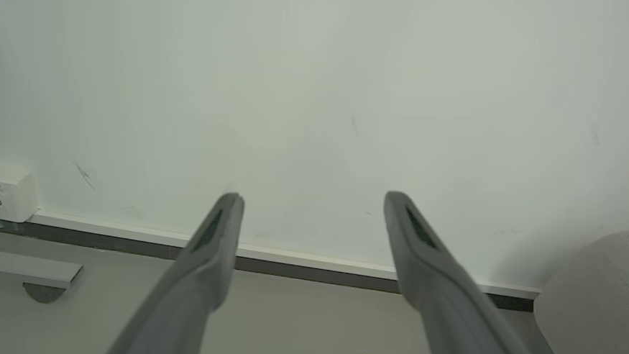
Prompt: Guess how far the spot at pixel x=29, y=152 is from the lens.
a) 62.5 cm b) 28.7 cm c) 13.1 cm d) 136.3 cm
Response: a

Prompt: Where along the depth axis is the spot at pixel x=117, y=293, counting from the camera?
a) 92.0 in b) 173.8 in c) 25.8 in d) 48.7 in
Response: c

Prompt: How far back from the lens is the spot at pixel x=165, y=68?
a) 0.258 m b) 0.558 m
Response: b

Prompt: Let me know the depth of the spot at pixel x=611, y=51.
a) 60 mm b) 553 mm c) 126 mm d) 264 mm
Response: b

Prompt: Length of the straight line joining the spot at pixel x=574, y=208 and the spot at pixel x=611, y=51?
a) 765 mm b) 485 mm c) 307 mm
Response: c

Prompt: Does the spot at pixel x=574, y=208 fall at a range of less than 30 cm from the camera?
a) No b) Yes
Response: a

